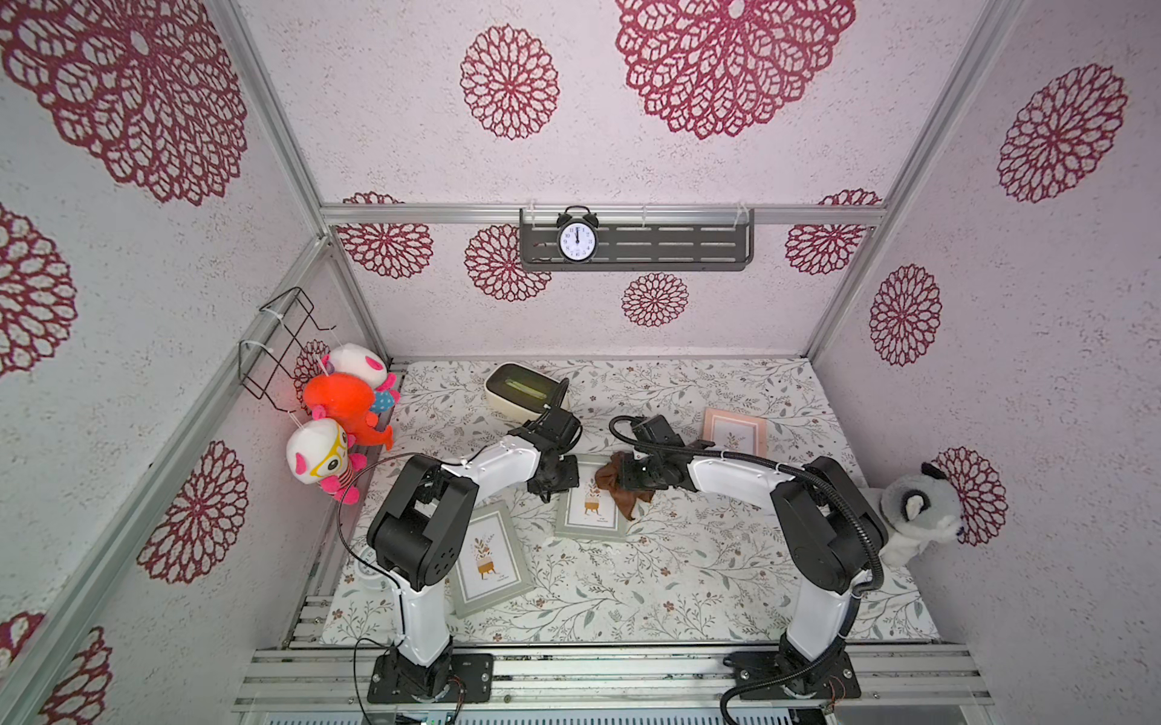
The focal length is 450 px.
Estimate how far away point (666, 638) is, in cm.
79.9
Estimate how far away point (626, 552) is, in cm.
89.8
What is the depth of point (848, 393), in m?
1.129
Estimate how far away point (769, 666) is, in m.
0.762
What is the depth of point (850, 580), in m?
0.525
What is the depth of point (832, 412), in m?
1.122
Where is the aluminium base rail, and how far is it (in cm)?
(523, 674), 76.7 cm
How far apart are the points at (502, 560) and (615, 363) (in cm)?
60.4
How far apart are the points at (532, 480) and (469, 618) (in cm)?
32.7
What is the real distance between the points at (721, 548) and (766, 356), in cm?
60.8
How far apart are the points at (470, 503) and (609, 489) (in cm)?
46.2
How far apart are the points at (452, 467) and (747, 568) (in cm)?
64.1
